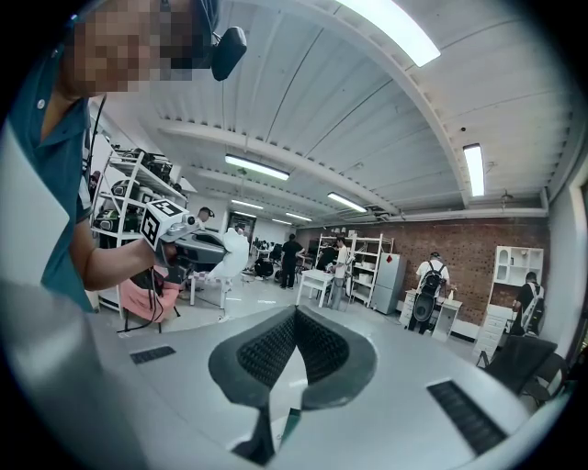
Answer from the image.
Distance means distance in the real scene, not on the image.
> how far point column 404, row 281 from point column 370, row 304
around 133.7 cm
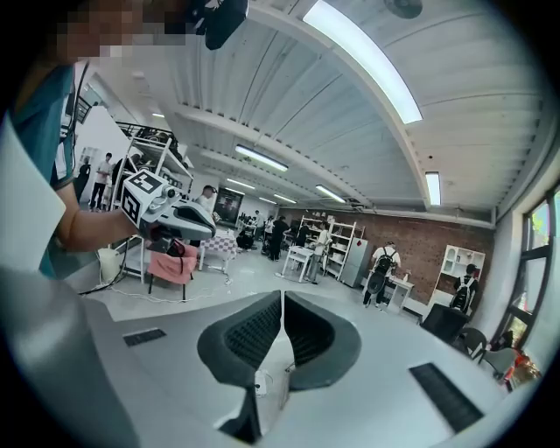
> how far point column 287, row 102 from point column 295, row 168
around 259.7 cm
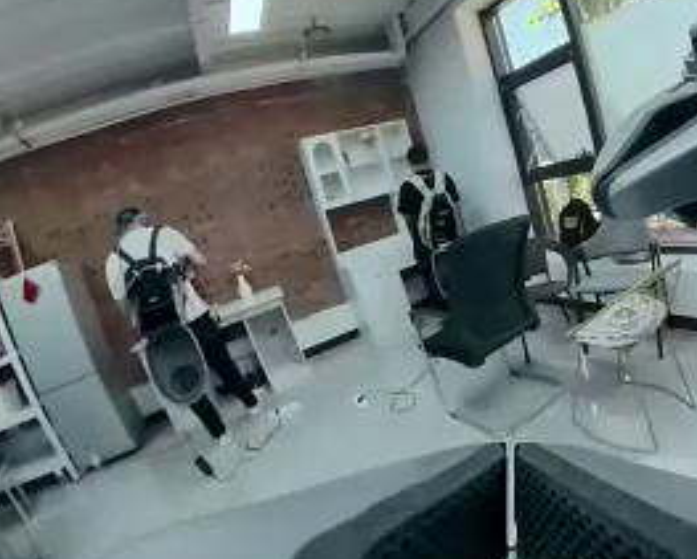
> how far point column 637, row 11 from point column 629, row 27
around 14.3 cm
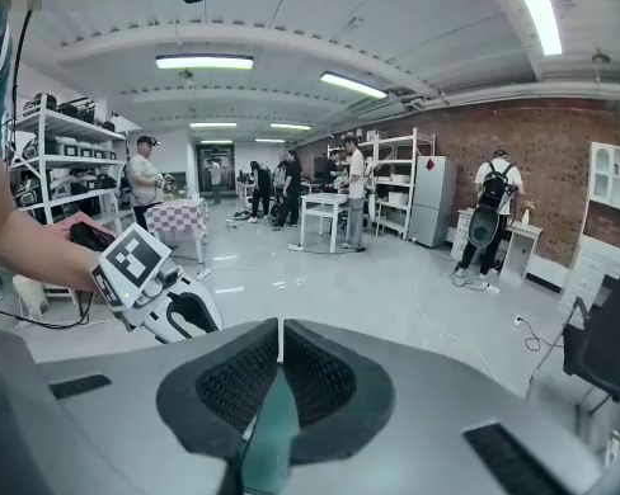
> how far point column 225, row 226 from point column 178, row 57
around 383.2 cm
